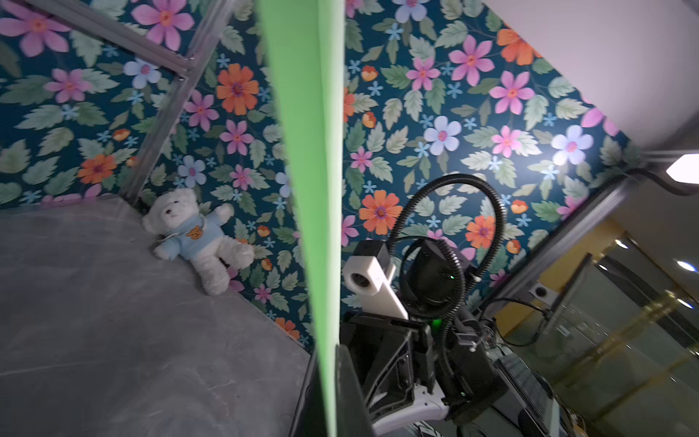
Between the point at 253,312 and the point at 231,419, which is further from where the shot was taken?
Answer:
The point at 253,312.
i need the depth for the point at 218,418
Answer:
0.47 meters.
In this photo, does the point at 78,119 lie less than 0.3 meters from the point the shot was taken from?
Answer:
Nope.
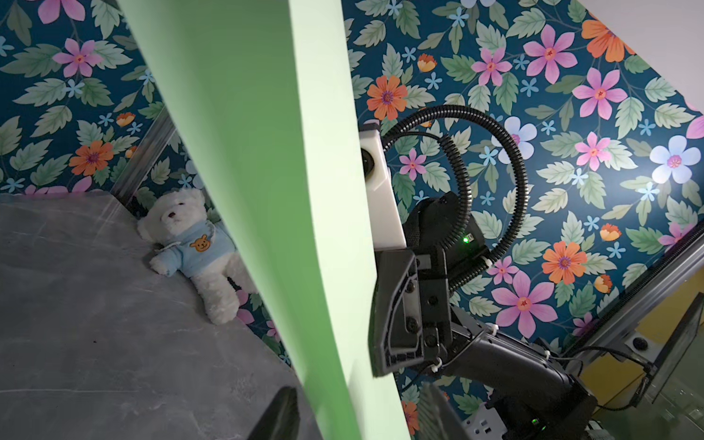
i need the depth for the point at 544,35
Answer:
0.62 meters.
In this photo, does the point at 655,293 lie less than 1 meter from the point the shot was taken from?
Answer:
Yep.
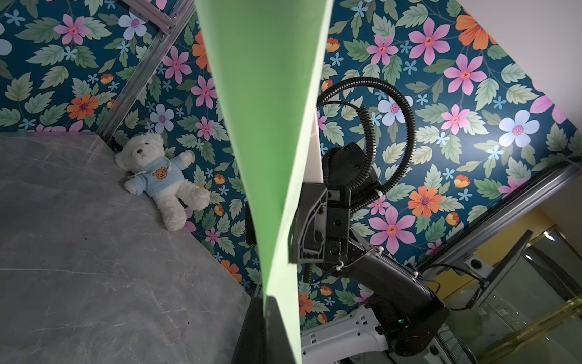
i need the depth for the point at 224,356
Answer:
0.54 meters.
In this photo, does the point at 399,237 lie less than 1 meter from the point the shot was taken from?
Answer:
Yep.
